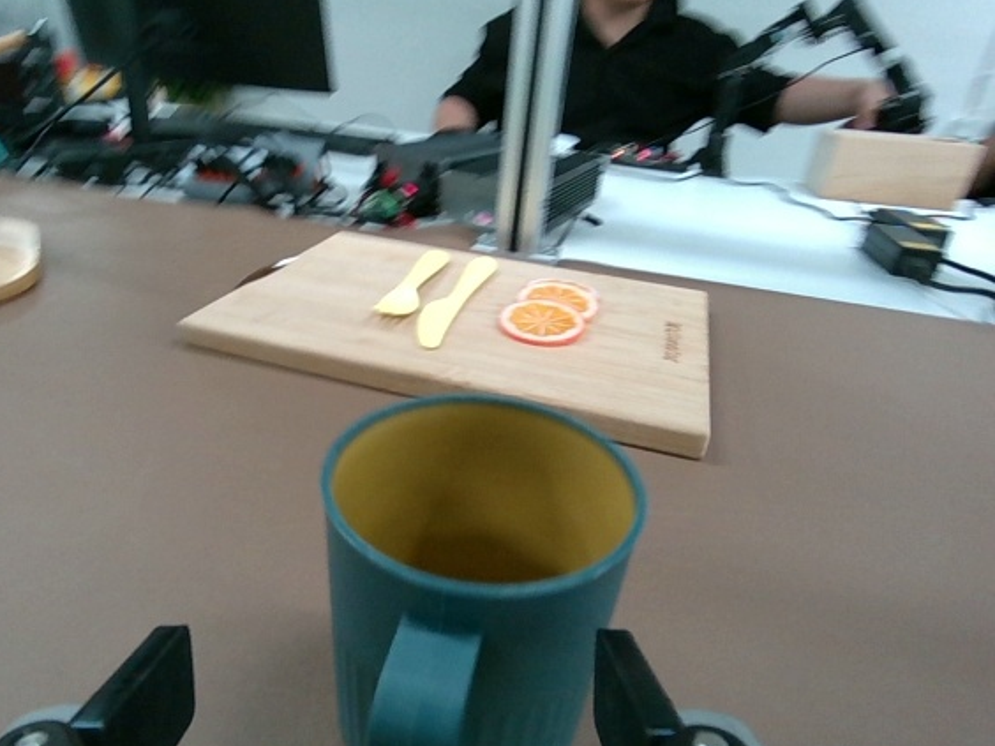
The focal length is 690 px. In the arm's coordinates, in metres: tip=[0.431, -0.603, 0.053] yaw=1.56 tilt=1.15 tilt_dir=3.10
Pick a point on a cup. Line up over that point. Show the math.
Cup: pixel (484, 596)
Going straight down, the gripper lands at: (393, 668)
Gap right in the picture ≈ 0.018 m
Gap up in the picture ≈ -0.007 m, after correcting for the viewing angle (in raw pixels, the point is above the landing spot)
Picture right, in the arm's axes = (cos(yaw), sin(yaw)) = (cos(1.56), sin(1.56)) = (0.011, 1.000)
Picture up, in the arm's axes = (-sin(yaw), cos(yaw)) = (-1.000, 0.011)
Move = gap right · picture right + gap up · picture up = 0.018 · (0.011, 1.000) + (-0.007) · (-1.000, 0.011) = (0.007, 0.018) m
New position = tip + move = (0.431, -0.603) + (0.007, 0.018) = (0.438, -0.585) m
Length of the move = √(0.007² + 0.018²) = 0.019 m
Lined up to begin with (within 0.02 m)? 0.019 < 0.02, so yes
